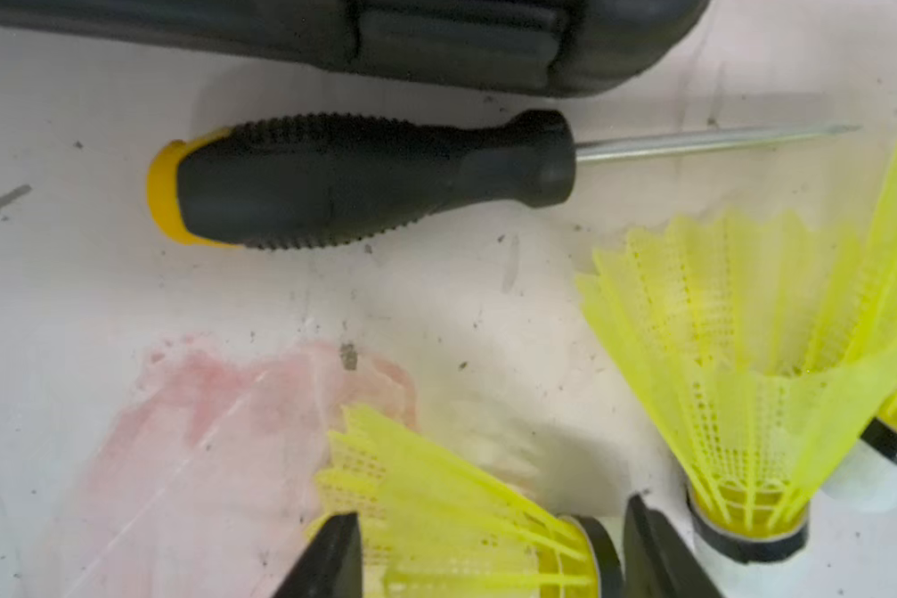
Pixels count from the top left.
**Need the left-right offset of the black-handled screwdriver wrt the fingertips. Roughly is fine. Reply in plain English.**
Compared with the fingertips, the black-handled screwdriver sits off to the side by 3 cm to the left.

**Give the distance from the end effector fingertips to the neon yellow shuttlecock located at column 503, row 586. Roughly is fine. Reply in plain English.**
Distance from the fingertips to the neon yellow shuttlecock located at column 503, row 586: 3 cm.

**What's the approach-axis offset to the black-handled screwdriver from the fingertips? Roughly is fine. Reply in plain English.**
For the fingertips to be even with the black-handled screwdriver, the arm must advance 5 cm.

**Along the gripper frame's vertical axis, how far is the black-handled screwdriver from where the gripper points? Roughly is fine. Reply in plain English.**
Aligning the fingers with the black-handled screwdriver, as seen in the wrist camera, takes a vertical move of 4 cm up.

